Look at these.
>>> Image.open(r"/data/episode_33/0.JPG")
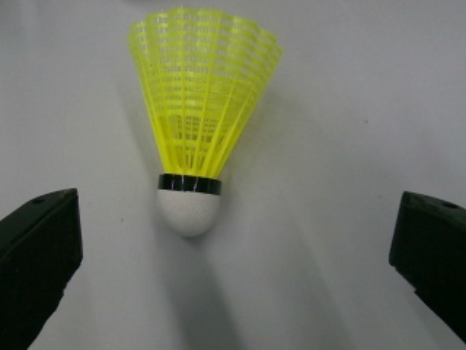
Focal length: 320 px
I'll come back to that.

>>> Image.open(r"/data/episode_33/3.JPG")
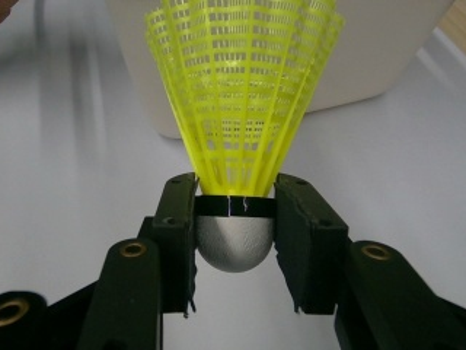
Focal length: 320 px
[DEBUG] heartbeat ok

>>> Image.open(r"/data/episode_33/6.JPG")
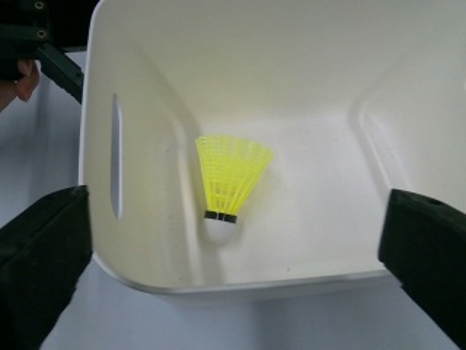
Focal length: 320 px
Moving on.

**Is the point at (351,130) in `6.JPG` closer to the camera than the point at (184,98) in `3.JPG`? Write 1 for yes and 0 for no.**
0

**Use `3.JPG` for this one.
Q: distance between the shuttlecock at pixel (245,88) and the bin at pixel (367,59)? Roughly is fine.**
219 mm.

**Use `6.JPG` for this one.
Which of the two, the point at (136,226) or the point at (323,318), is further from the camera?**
The point at (323,318).

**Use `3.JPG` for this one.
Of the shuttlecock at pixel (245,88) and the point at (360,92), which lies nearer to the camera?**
The shuttlecock at pixel (245,88).

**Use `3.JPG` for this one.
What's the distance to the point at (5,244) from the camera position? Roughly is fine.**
238 mm.

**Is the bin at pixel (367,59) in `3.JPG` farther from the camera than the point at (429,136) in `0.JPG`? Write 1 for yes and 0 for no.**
1

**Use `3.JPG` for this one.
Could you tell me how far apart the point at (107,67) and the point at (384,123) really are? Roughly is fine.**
291 mm.

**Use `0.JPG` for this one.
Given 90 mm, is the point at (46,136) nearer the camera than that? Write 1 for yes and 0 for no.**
0

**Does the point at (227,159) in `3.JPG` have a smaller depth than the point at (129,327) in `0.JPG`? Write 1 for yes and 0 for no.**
1

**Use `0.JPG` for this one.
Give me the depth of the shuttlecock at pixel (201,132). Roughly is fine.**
119 mm.

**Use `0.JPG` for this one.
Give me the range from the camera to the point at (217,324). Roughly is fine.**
127 mm.

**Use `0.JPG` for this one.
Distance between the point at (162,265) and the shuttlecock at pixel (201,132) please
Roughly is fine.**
61 mm.

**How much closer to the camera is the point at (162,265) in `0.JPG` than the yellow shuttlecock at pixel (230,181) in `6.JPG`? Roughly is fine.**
116 mm.

